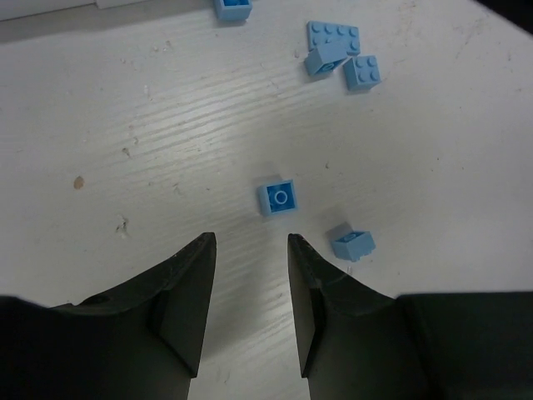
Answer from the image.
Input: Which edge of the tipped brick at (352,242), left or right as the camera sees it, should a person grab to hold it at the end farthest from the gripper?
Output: right
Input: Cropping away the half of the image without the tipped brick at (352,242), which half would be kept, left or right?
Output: right
